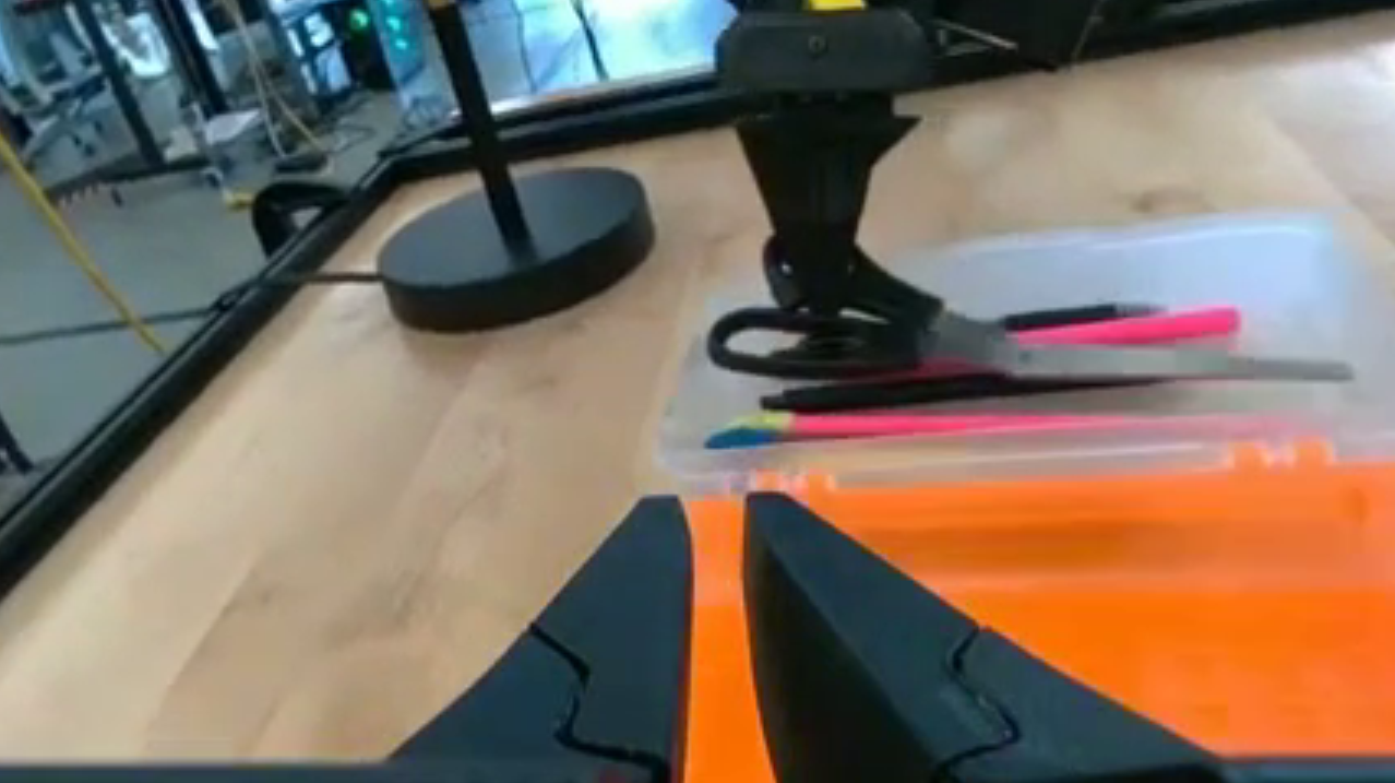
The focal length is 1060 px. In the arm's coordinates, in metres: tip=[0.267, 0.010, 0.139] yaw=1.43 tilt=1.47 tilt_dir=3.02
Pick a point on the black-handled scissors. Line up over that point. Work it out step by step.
Black-handled scissors: pixel (990, 355)
Where the gripper would land: below the picture
Offset right in the picture ≈ 0.097 m
Offset up in the picture ≈ 0.239 m
Picture right, in the arm's axes = (cos(yaw), sin(yaw)) = (cos(1.43), sin(1.43)) = (0.140, 0.990)
Picture up, in the arm's axes = (-sin(yaw), cos(yaw)) = (-0.990, 0.140)
Move = offset right * picture right + offset up * picture up = 0.097 * (0.140, 0.990) + 0.239 * (-0.990, 0.140) = (-0.223, 0.129) m
New position = tip + move = (0.267, 0.010) + (-0.223, 0.129) = (0.044, 0.139) m
Distance to move = sqrt((-0.223)^2 + 0.129^2) = 0.258 m
Lined up before moving (within 0.02 m)? 0.258 >= 0.02, so no
